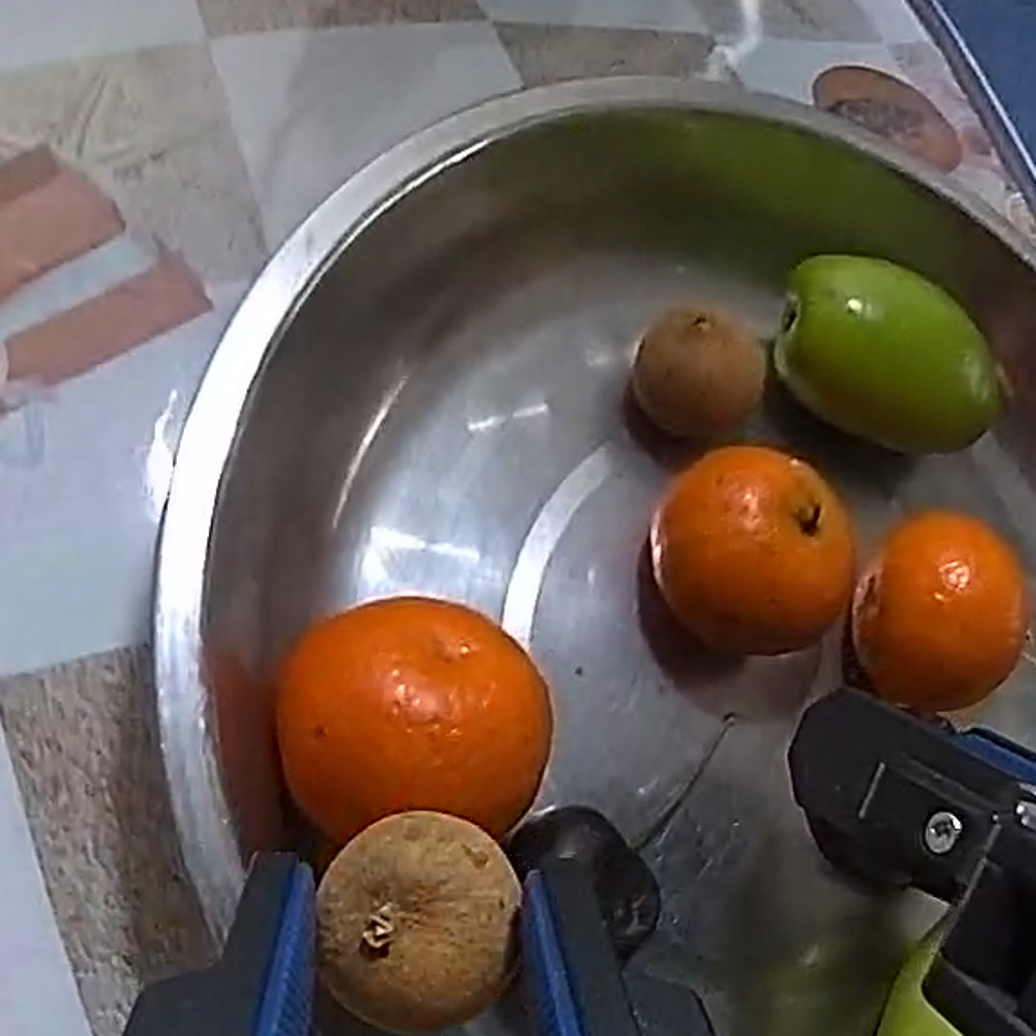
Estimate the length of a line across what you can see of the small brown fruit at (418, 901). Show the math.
Actual size ≈ 2.5 cm
Edge pixels: (418, 813), (418, 1033)
Apparent size = 1033 − 813 = 220 px
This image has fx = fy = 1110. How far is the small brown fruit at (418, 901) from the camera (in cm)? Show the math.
Distance from the camera = focal length × actual size ÷ apparent size = 1110 × 2.5 ÷ 220 = 12.6 cm
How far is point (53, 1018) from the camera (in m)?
0.16
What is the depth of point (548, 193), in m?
0.20
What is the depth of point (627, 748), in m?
0.19
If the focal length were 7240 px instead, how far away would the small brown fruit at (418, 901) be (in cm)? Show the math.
Distance from the camera = focal length × actual size ÷ apparent size = 7240 × 2.5 ÷ 220 = 82.3 cm
